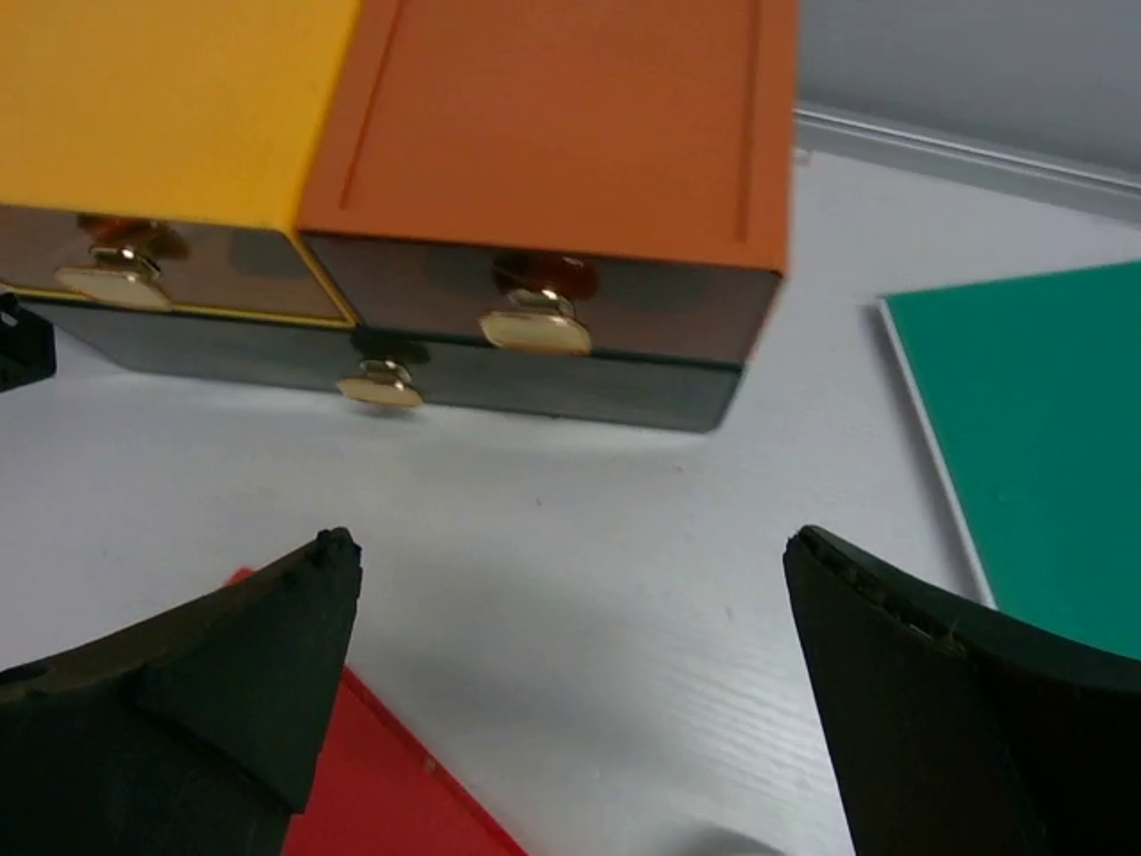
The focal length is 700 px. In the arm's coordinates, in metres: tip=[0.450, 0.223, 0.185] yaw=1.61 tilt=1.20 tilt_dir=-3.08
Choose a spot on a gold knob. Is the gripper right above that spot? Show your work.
Gold knob: at (382, 384)
Where the gripper would land: (598, 628)
Error right in the image ≈ -0.095 m
Error up in the image ≈ 0.105 m
Image right, in the arm's axes = (cos(yaw), sin(yaw)) = (cos(1.61), sin(1.61)) = (-0.039, 0.999)
Image up, in the arm's axes = (-sin(yaw), cos(yaw)) = (-0.999, -0.039)
Move = error right × image right + error up × image up = -0.095 × (-0.039, 0.999) + 0.105 × (-0.999, -0.039) = (-0.101, -0.099) m
Target = tip + move = (0.450, 0.223) + (-0.101, -0.099) = (0.349, 0.124) m
Length of the move = √((-0.101)² + (-0.099)²) = 0.141 m
Lined up (within 0.02 m)? 0.141 ≥ 0.02, so no
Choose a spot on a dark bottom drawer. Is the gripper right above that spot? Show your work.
Dark bottom drawer: at (603, 387)
Where the gripper would land: (598, 628)
Error right in the image ≈ 0.006 m
Error up in the image ≈ 0.102 m
Image right, in the arm's axes = (cos(yaw), sin(yaw)) = (cos(1.61), sin(1.61)) = (-0.039, 0.999)
Image up, in the arm's axes = (-sin(yaw), cos(yaw)) = (-0.999, -0.039)
Move = error right × image right + error up × image up = 0.006 × (-0.039, 0.999) + 0.102 × (-0.999, -0.039) = (-0.102, 0.002) m
Target = tip + move = (0.450, 0.223) + (-0.102, 0.002) = (0.348, 0.225) m
Length of the move = √((-0.102)² + 0.002²) = 0.102 m
Lined up (within 0.02 m)? 0.102 ≥ 0.02, so no
